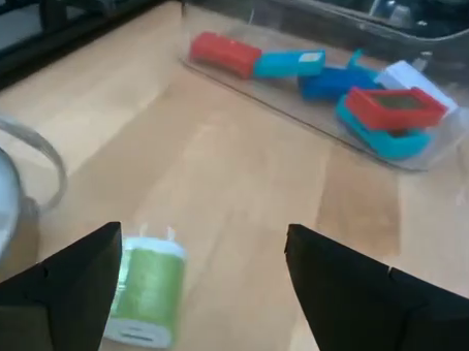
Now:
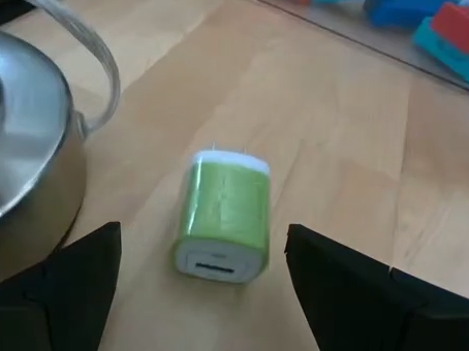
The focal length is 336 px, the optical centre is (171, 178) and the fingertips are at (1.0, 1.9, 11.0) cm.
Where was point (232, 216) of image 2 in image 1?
[148, 297]
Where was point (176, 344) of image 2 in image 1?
out of view
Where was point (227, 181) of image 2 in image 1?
[146, 265]
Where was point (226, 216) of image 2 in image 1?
[143, 297]
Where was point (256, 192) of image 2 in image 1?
[170, 274]
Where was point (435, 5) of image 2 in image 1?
[351, 84]
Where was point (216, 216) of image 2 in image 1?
[135, 297]
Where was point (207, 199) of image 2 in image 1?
[128, 283]
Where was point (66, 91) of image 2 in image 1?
[17, 181]
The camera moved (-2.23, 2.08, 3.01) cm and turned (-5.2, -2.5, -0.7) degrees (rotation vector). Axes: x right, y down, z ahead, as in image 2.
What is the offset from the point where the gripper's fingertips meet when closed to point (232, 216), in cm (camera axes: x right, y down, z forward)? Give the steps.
Match in image 1: (148, 297)
Lens distortion: small
Without the rotation = (148, 297) rotated by (5.2, 2.5, 0.7) degrees = (162, 263)
Parallax in x = 162 − 232 = -70 px
Pixels from centre = 162 − 171 = -9 px
Depth = (focal length × move right − pixels from centre × move ahead) / parallax = (336 × (-2.23) − (-9) × 3.01) / (-70) = (-749.28 − (-27.09)) / (-70) = -722.19 / (-70) = 10.3 cm
Right of the camera = (x − centre x) × depth / focal length = (232 − 171) × 10.3 / 336 = 1.9 cm
Down from the camera = (y − centre y) × depth / focal length = (216 − 178) × 10.3 / 336 = 1.2 cm
From the fingertips = (right, down, depth) − fingertips = (1.9, 1.2, 10.3) − (1.0, 1.9, 11.0) = (0.9, -0.7, -0.7) cm
Between the fingers? yes
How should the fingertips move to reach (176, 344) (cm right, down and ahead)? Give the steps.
Match in image 1: out of view, so can't triangulate
Depth by eye ≈ 10.2 cm
Right of the camera = (x − centre x) × depth / focal length = (176 − 171) × 10.2 / 336 = 0.2 cm
Down from the camera = (y − centre y) × depth / focal length = (344 − 178) × 10.2 / 336 = 5.0 cm
From the fingertips = (right, down, depth) − fingertips = (0.2, 5.0, 10.2) − (1.0, 1.9, 11.0) = (-0.8, 3.1, -0.8) cm
Between the fingers? no
